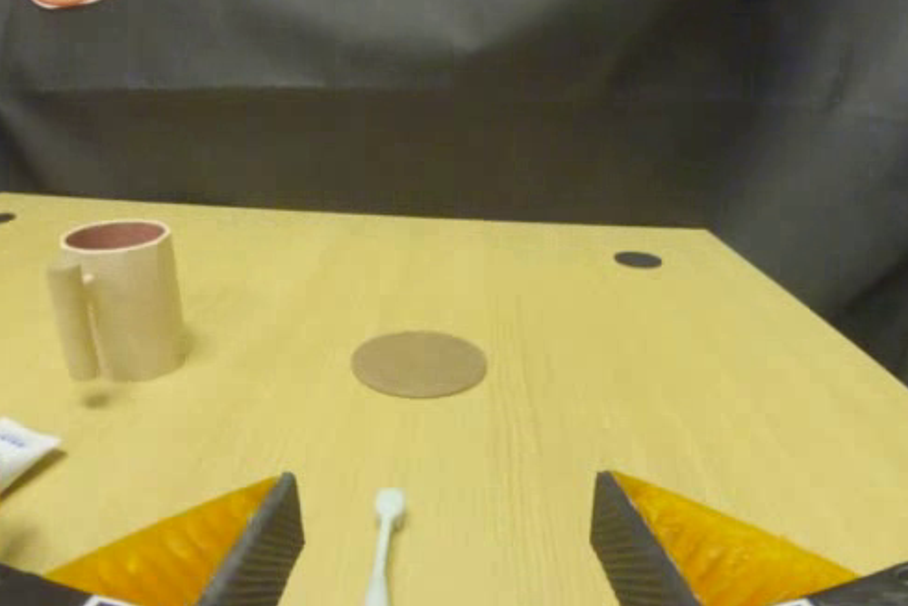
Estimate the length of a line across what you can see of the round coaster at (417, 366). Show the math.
Physical span: about 9.1 cm
Edge pixels: (353, 365), (486, 365)
Span in pixels = 486 - 353 = 133 px
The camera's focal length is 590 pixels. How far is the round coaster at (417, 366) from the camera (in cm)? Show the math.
Distance = focal length * physical span / span in pixels = 590 * 9.1 / 133 = 40.4 cm
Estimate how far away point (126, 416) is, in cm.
29.7
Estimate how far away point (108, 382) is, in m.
0.33
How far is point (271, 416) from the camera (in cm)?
31.8
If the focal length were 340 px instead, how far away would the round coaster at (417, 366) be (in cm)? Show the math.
Distance = focal length * physical span / span in pixels = 340 * 9.1 / 133 = 23.3 cm
